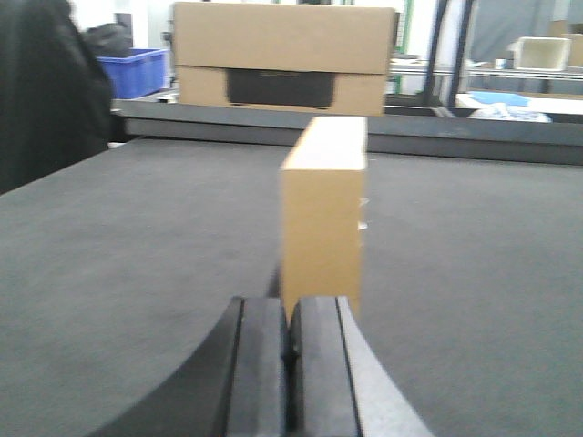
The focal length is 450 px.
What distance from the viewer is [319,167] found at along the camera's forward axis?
0.880 feet

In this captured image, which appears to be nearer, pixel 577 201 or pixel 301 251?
pixel 301 251

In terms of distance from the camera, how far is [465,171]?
832mm

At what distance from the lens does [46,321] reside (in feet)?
1.220

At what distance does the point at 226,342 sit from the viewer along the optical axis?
0.095 metres

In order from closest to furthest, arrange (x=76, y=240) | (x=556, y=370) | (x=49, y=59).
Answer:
(x=556, y=370) < (x=76, y=240) < (x=49, y=59)

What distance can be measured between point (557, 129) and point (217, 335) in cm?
96.9

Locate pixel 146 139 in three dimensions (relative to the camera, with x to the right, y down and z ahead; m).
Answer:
(-0.301, -0.130, 1.018)

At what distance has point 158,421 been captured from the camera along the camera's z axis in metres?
0.071

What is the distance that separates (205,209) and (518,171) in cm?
59.1

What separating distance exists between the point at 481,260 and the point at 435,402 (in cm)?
23.9

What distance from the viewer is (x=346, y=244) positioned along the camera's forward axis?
0.304 metres

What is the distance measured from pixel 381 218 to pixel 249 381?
21.15 inches

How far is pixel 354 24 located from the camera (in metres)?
0.886

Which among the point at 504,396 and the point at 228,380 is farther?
the point at 504,396

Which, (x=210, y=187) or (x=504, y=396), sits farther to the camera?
(x=210, y=187)

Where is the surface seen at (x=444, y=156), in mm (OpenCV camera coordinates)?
(337, -84, 920)

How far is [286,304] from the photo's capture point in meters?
0.357

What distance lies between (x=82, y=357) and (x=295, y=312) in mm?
282

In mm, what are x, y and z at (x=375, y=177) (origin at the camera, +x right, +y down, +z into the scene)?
(167, -34, 783)

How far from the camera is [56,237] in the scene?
1.722 feet

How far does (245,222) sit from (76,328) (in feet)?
0.829

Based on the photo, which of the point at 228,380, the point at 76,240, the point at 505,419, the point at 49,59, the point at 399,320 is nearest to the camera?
the point at 228,380
